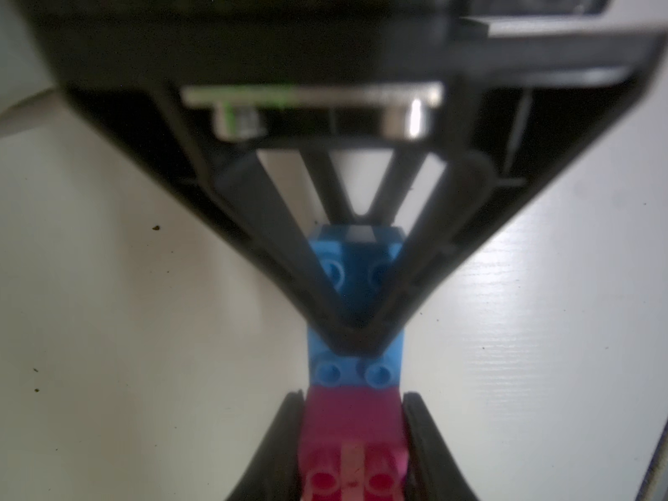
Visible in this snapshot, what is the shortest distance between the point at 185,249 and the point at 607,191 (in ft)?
0.739

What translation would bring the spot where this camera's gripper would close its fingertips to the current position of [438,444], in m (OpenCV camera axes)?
(0.019, -0.004, -0.027)

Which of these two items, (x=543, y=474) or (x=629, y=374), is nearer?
(x=629, y=374)

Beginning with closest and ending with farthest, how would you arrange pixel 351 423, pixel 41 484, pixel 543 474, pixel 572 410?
1. pixel 351 423
2. pixel 572 410
3. pixel 543 474
4. pixel 41 484

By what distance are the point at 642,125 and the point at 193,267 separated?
23.9 cm

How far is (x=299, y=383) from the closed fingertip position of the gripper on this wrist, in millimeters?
104

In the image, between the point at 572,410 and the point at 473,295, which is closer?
the point at 473,295

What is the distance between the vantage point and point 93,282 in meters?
0.178

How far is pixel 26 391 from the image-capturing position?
214 mm

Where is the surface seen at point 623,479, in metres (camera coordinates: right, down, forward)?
(0.216, 0.160, 0.193)

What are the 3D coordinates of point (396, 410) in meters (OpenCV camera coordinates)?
(0.019, 0.044, 0.080)

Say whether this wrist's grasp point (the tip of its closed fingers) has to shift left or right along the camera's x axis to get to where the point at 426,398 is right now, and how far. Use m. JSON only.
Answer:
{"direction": "right", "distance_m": 0.056}

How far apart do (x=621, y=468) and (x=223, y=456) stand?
296mm

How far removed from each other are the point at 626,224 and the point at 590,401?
0.377 ft

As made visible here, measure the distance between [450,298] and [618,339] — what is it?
107 mm

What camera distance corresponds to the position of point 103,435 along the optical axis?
0.224 m

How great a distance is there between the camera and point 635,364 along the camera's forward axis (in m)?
0.162

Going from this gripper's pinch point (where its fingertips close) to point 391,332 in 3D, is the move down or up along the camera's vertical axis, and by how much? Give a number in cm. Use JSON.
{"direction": "up", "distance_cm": 2.9}

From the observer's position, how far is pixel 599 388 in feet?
0.557

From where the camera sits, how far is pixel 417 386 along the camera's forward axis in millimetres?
182

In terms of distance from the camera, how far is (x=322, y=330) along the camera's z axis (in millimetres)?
78

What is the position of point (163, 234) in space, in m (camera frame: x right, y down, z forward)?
(-0.094, -0.008, 0.163)

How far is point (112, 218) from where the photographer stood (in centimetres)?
16.2

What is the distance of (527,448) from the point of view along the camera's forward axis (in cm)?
19.2

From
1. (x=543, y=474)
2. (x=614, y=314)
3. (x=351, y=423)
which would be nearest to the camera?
(x=351, y=423)

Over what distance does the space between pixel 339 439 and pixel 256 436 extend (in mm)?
169
